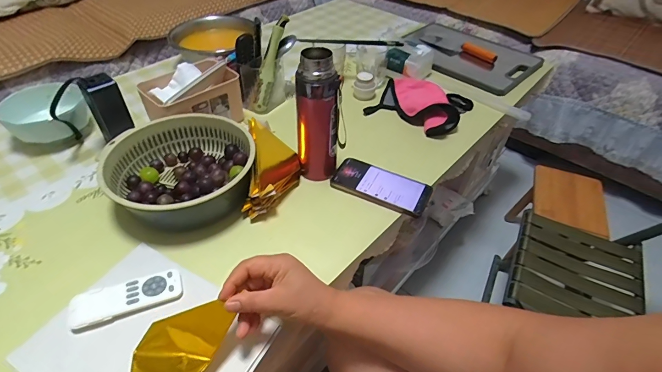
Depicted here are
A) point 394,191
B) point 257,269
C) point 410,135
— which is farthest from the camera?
point 410,135

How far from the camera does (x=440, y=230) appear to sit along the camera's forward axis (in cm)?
101.3

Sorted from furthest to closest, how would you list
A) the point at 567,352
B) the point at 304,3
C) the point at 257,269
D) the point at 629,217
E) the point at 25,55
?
the point at 304,3 > the point at 629,217 > the point at 25,55 > the point at 257,269 > the point at 567,352

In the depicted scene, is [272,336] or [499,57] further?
[499,57]

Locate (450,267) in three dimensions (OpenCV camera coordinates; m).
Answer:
(0.415, 0.283, 1.257)

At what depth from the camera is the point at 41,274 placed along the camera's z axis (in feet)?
1.630

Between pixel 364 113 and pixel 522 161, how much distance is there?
3.351ft

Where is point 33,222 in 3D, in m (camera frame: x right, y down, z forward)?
(-0.458, 0.057, 0.558)

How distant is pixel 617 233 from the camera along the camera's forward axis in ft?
4.516

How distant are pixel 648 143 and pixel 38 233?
1.563 metres

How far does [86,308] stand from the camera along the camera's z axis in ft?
1.458

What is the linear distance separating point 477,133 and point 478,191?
493mm

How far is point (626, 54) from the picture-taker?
1.179 meters

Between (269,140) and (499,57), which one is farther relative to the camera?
(499,57)

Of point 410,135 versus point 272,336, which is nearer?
point 272,336

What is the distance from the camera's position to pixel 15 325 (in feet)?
1.471

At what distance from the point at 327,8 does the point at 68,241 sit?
1.059m

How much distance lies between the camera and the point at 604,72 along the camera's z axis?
1.177m

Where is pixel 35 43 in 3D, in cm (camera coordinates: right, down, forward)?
(-93.8, -45.2, 115.3)

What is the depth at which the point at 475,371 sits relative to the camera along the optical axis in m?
0.369

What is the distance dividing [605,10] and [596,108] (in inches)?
24.60

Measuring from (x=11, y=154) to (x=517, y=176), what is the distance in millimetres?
1480

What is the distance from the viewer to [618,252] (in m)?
0.830
